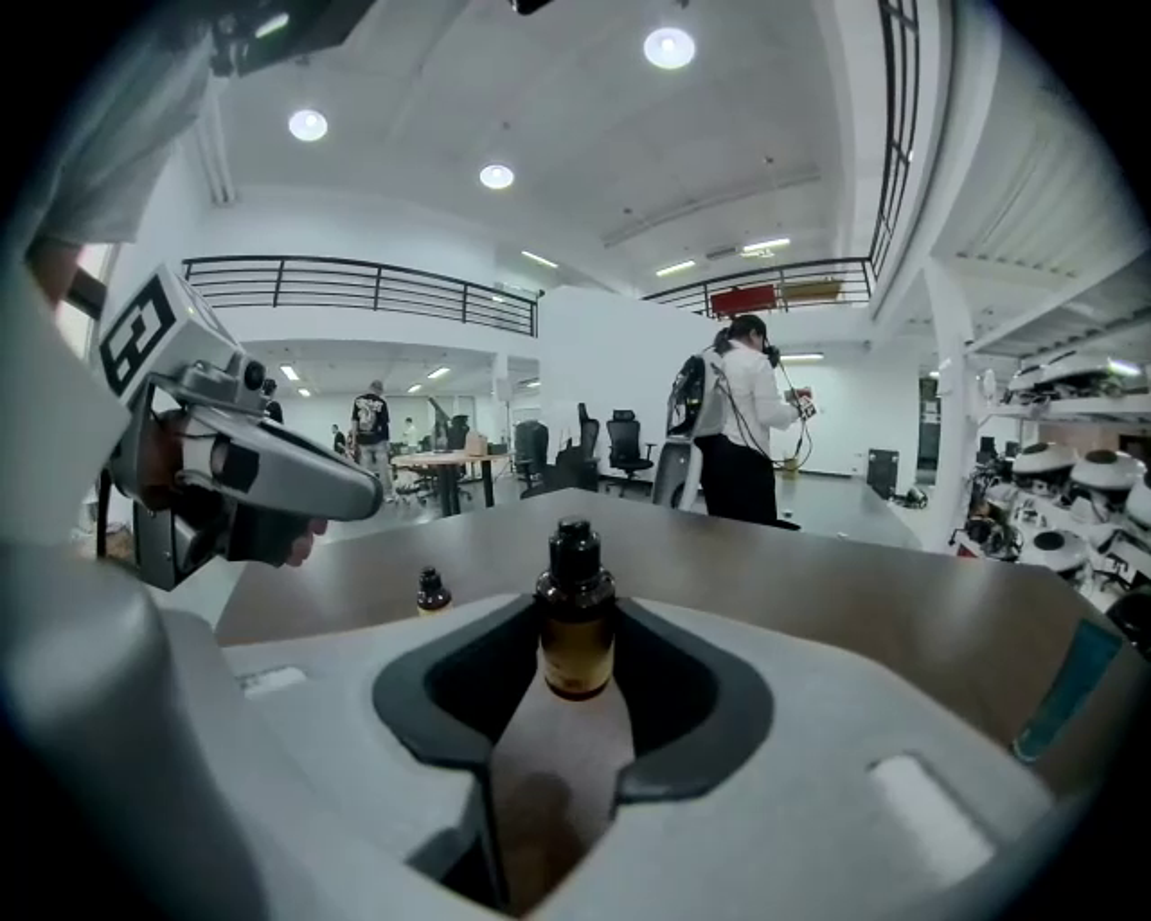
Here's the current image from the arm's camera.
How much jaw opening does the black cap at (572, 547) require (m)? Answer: ~0.017 meters
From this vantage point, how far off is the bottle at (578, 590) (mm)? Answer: ~94 millimeters
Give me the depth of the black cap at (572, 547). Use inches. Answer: ~3.7 inches
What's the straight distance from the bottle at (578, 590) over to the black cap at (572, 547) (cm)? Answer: ~1.7 centimeters
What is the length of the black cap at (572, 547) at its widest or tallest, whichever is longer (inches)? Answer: ~1.0 inches
